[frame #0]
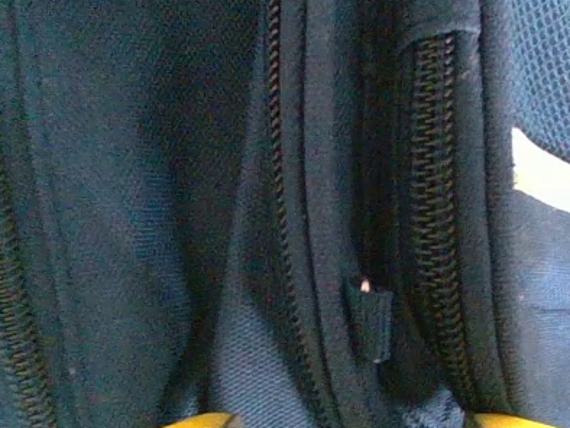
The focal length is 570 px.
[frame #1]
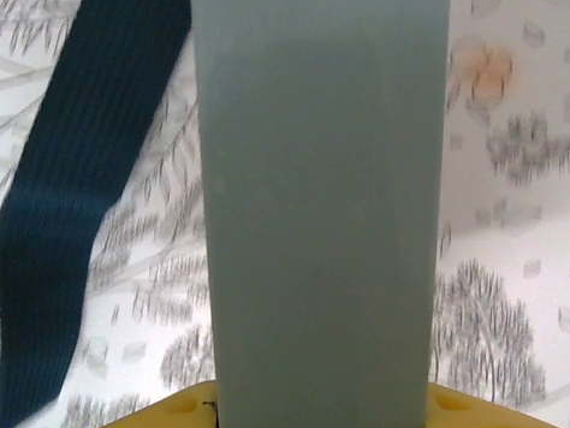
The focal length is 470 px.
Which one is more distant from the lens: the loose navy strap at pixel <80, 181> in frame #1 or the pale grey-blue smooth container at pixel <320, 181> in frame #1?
The loose navy strap lies farther out.

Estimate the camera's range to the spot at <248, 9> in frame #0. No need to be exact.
I'd say 10 centimetres.

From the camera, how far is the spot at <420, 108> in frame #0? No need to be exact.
Around 9 centimetres.

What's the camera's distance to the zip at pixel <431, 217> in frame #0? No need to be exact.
About 9 centimetres from the camera.

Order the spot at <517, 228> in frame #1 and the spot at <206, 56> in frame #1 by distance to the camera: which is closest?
It looks like the spot at <206, 56> in frame #1 is nearer.

